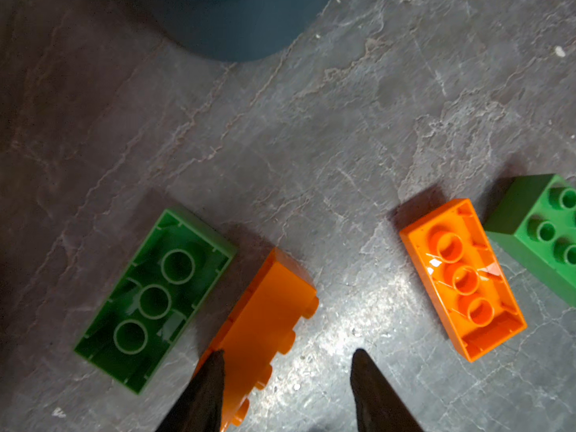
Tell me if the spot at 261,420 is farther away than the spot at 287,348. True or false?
True.
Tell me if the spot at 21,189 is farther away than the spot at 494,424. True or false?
False.
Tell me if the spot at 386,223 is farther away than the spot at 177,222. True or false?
True.
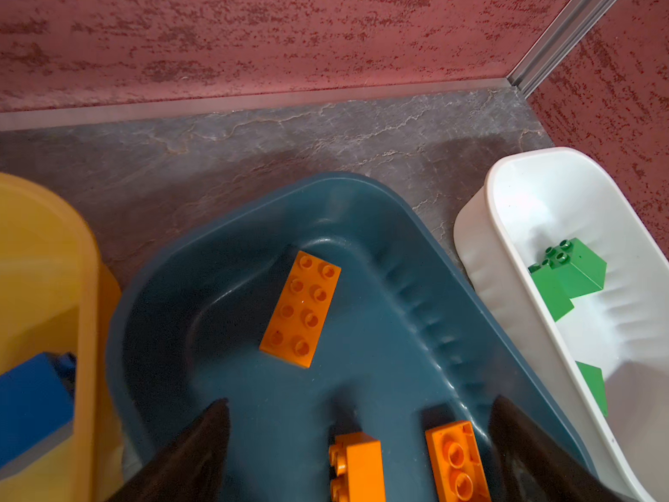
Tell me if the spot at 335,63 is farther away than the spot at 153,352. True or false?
True.
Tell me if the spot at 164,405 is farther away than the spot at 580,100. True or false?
False.
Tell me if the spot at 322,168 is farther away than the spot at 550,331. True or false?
True.
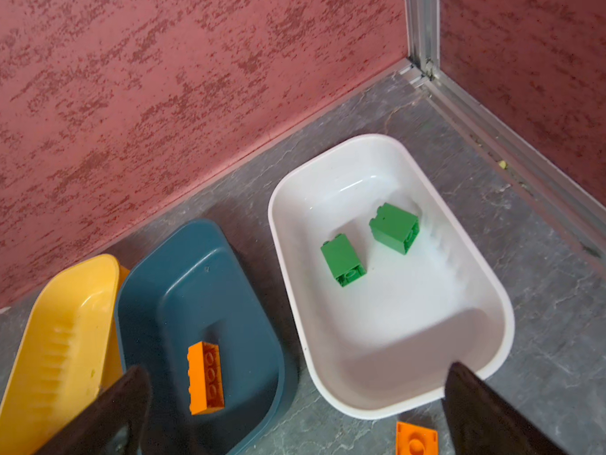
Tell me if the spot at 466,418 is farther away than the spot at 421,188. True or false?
False.
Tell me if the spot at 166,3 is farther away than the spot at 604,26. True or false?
True.
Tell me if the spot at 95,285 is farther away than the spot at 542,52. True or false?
True.
